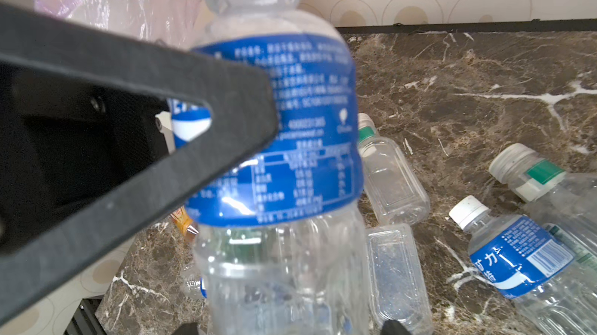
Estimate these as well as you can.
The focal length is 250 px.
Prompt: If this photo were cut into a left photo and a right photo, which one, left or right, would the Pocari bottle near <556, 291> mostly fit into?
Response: right

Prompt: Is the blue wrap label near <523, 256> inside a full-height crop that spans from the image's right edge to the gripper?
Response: yes

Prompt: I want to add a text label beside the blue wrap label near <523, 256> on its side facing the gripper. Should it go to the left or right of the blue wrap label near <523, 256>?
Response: left

